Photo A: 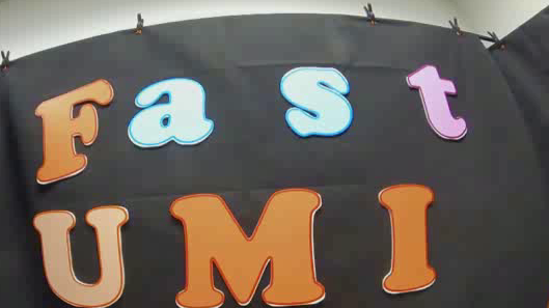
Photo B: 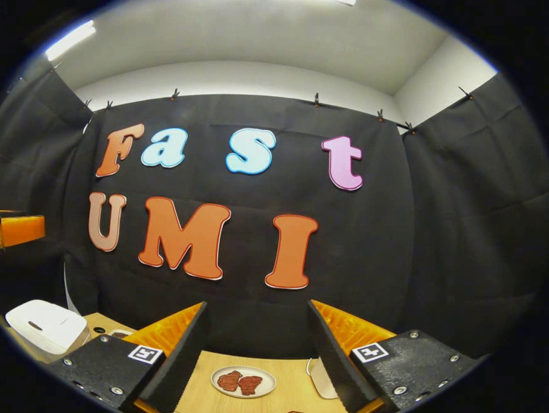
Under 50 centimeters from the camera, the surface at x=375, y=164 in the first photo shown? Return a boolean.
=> False
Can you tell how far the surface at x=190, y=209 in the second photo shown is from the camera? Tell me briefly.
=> It's about 68.1 centimeters away.
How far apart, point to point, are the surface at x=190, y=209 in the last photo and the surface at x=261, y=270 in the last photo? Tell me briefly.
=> Around 35.5 centimeters, point to point.
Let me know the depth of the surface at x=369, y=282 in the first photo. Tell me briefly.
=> 69.7 centimeters from the camera.
